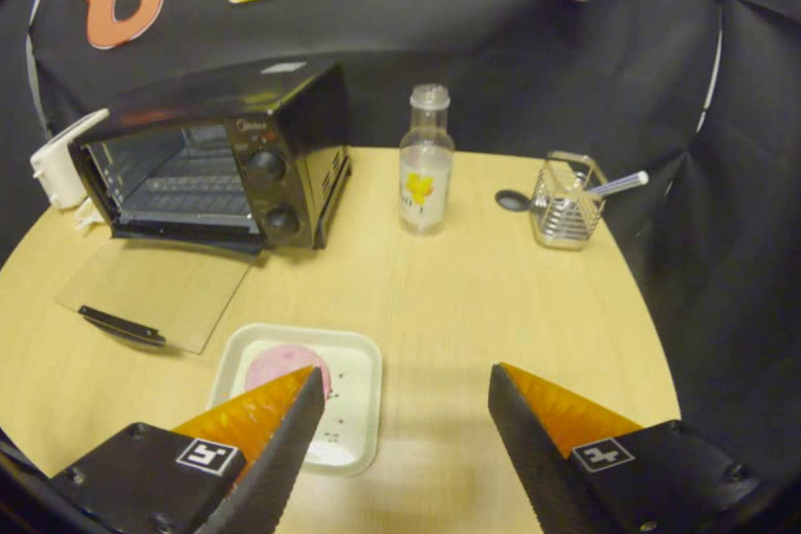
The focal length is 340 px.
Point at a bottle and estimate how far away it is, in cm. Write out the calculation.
Pixel: (425, 157)
Edge pixels: (399, 158), (452, 158)
Apparent span = 452 - 399 = 53 px
Real span: about 6.3 cm
Depth = focal length * real span / apparent span = 340 * 6.3 / 53 = 40.4 cm
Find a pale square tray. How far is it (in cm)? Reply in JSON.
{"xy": [357, 403], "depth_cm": 26.7}
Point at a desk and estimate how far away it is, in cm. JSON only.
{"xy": [462, 298], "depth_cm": 38.1}
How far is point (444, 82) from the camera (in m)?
0.602
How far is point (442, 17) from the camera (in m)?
0.500
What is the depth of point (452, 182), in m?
0.557
